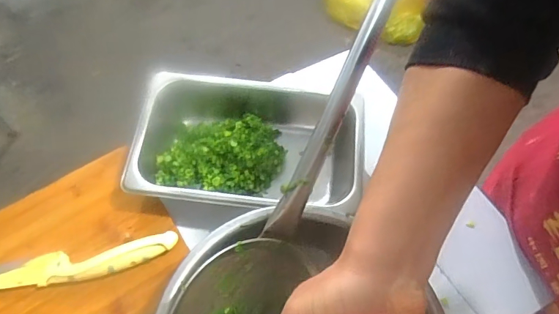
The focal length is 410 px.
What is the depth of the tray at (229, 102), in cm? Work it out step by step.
Edges: (134, 132), (363, 159)
Actual span ≈ 28.1 cm
Span in pixels = sqrt((363 - 134)^2 + (159 - 132)^2) = 231 px
Distance = focal length * actual span / span in pixels = 410 * 28.1 / 231 = 49.9 cm
